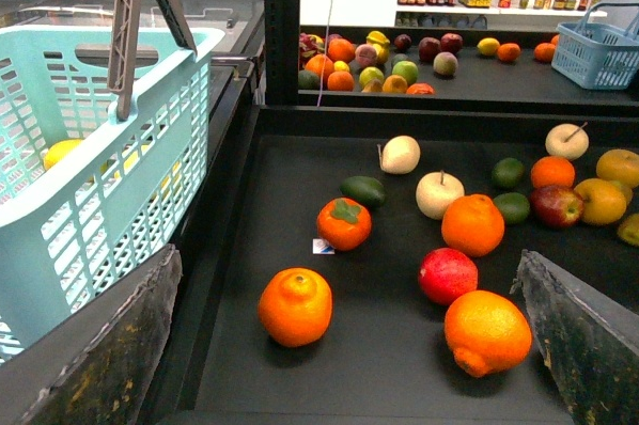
Input: Where's the pale turquoise plastic basket at pixel (88,210) relative to the claw, left or right?
Output: left
Input: Measured only along the gripper's pointing direction, how far away from the fingertips is the pale turquoise plastic basket at pixel (88,210)?
Output: 156 mm
